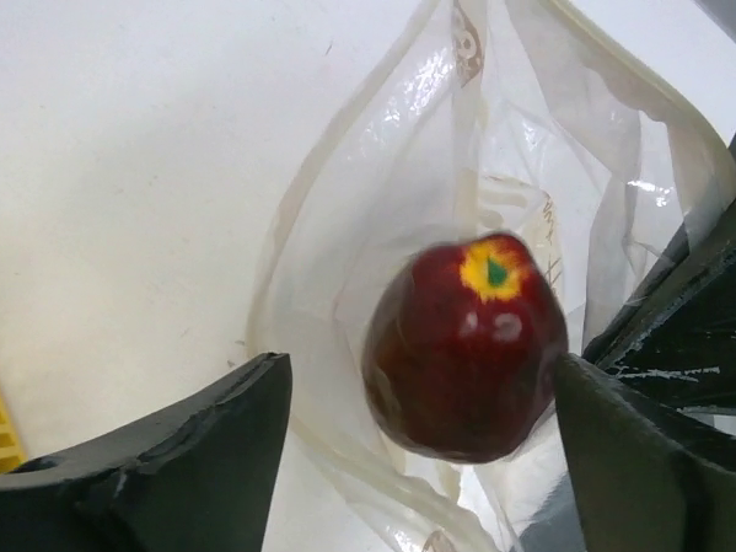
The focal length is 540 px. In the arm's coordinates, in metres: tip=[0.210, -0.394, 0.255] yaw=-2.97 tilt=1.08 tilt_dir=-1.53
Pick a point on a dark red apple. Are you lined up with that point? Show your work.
Dark red apple: at (465, 350)
Spot straight below the gripper: (416, 374)
Gap right in the picture ≈ 0.012 m
Gap up in the picture ≈ 0.006 m
Picture right, in the arm's axes = (cos(yaw), sin(yaw)) = (cos(-2.97), sin(-2.97)) = (-0.985, -0.171)
Picture up, in the arm's axes = (-sin(yaw), cos(yaw)) = (0.171, -0.985)
Move = gap right · picture right + gap up · picture up = 0.012 · (-0.985, -0.171) + 0.006 · (0.171, -0.985) = (-0.011, -0.008) m
New position = tip + move = (0.210, -0.394) + (-0.011, -0.008) = (0.199, -0.402) m
Distance to move = √((-0.011)² + (-0.008)²) = 0.014 m
Lined up (within 0.02 m)? 0.014 < 0.02, so yes
